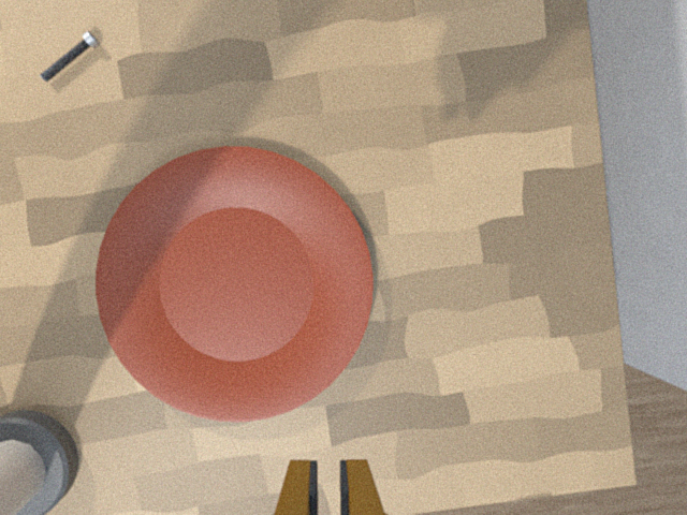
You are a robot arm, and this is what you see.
[request] You're trying to reach the plate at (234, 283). Move left or right?
1) right
2) left
[reply] 2
[request] teleop check: sideways distance from claw to the bolt?
1) left 20.6 cm
2) right 20.6 cm
[reply] 1
[request] my fingertips and the surface at (560, 342): how far apart?
1) 33.3 cm
2) 65.1 cm
[reply] 1
[request] If I wanted my jaws lined up with the surface at (368, 25), how far would I slide sideways?
1) right 3.5 cm
2) left 3.5 cm
[reply] 1
[request] how much left or right till im lined up with the surface at (571, 441)
1) left 21.2 cm
2) right 21.2 cm
[reply] 2
[request] Tell me how much farther the gripper must advance to line up with the plate.
1) 13.1 cm
2) 25.9 cm
3) 101.0 cm
4) 51.1 cm
[reply] 2
[request] In the approach direction, what's the distance between the fingertips and the bolt?
1) 45.1 cm
2) 25.5 cm
3) 79.7 cm
[reply] 2
